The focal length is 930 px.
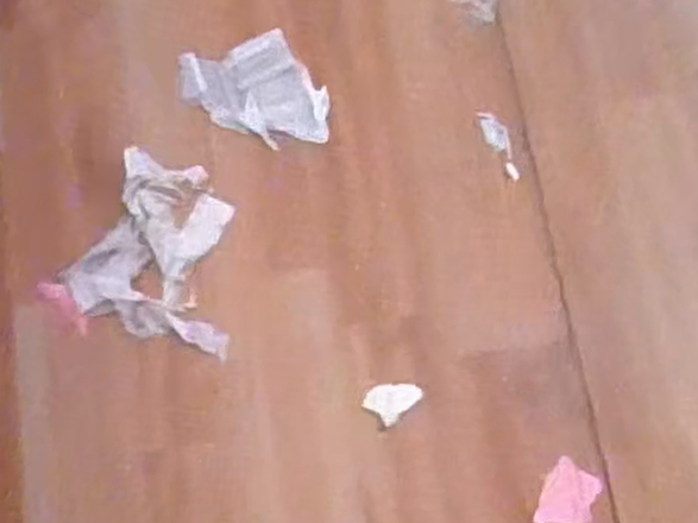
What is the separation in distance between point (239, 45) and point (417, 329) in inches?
9.87

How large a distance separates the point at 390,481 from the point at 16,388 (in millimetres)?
253

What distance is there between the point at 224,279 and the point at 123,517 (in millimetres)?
170

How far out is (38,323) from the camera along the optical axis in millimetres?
631

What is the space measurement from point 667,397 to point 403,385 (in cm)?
18.3

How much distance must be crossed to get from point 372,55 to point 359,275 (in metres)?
0.172

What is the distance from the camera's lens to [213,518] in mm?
595

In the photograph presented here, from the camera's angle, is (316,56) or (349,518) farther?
(316,56)

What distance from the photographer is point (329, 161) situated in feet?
2.226

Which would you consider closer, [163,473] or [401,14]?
[163,473]

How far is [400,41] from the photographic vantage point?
70.8cm

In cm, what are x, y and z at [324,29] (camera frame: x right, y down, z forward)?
(-1.9, -17.5, 70.8)

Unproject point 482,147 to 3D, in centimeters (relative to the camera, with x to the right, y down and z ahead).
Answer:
(9.8, -8.3, 68.3)

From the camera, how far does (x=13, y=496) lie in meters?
0.587

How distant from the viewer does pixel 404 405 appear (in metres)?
0.619

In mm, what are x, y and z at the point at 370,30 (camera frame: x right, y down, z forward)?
(16, -175, 710)

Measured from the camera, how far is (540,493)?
60.5 centimetres

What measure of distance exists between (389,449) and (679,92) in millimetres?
348

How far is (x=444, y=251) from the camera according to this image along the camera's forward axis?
2.154 ft

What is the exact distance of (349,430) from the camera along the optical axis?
61.5cm

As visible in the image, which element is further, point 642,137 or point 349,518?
point 642,137
